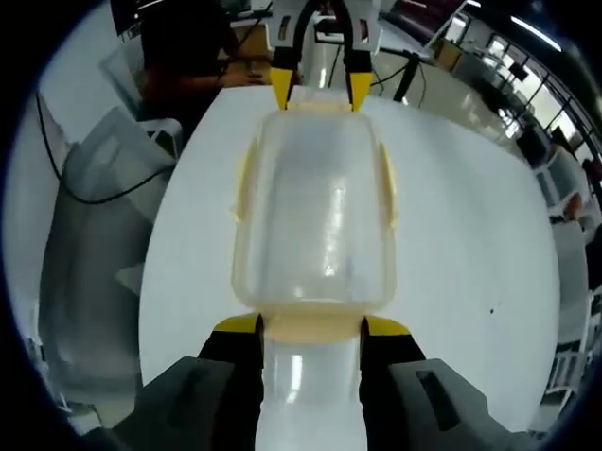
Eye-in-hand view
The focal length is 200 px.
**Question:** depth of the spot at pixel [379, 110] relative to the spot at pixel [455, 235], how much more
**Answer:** 0.109 m

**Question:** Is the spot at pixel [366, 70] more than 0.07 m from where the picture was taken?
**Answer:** Yes

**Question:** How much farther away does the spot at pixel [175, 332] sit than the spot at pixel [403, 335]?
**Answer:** 0.125 m

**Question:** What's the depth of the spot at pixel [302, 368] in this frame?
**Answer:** 0.193 m

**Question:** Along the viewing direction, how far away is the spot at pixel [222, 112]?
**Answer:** 0.352 m

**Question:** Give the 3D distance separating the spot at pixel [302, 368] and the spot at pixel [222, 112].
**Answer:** 0.466 m

